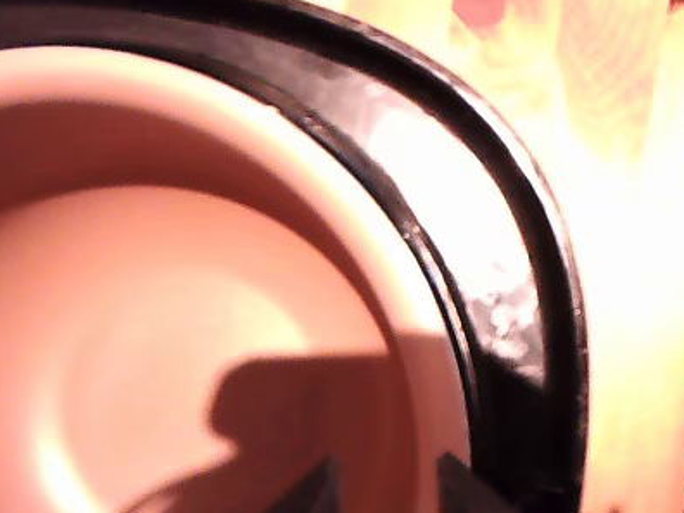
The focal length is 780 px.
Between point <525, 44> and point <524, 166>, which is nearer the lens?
Point <524, 166>.
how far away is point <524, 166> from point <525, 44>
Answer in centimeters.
18.1 cm.
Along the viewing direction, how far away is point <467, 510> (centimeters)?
10.5 cm.
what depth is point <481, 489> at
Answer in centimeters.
11.3 cm.
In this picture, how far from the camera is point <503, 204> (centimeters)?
16.8 cm.
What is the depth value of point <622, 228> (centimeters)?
32.8 cm.
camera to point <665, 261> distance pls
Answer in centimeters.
32.6 cm.
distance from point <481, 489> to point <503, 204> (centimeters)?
7.3 cm.
